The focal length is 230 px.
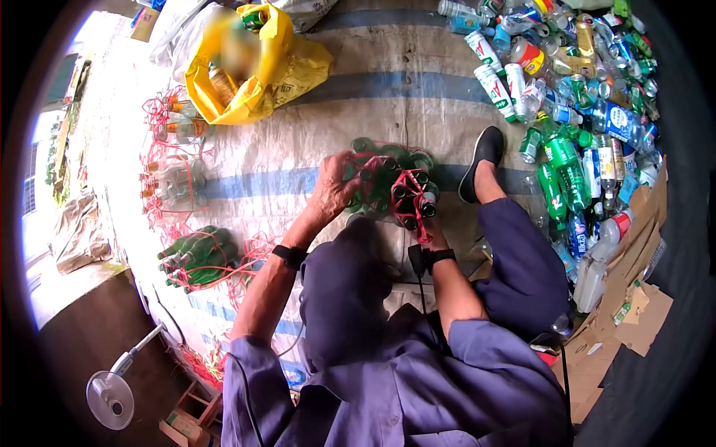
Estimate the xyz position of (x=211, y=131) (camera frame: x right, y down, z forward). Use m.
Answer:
(-0.638, -0.363, 0.684)

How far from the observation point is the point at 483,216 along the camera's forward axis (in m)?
0.526

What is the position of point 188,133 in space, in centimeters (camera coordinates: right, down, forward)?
(-65.6, -32.0, 57.1)

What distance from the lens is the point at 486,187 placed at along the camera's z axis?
56.4 cm

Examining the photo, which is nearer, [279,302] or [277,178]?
[279,302]

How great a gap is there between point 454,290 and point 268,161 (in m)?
0.678

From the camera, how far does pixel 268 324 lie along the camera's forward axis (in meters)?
0.313

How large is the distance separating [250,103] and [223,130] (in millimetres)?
384

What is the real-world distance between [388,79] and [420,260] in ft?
1.775

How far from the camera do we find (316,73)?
559 mm

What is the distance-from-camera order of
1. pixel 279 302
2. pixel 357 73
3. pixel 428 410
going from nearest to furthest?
1. pixel 428 410
2. pixel 279 302
3. pixel 357 73

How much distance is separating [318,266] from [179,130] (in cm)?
74.1

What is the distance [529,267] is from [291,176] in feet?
2.264

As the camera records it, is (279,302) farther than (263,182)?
No

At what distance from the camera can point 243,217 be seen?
0.753 metres

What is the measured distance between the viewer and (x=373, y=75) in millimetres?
609

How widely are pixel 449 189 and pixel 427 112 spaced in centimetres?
24.9

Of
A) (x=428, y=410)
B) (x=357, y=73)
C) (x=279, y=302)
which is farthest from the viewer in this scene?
(x=357, y=73)

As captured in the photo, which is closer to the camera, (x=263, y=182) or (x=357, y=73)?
(x=357, y=73)

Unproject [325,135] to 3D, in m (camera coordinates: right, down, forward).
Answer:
(-0.146, -0.267, 0.650)

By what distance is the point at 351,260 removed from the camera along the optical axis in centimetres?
27.8

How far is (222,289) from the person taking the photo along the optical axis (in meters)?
0.837

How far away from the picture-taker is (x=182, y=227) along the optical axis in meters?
0.776
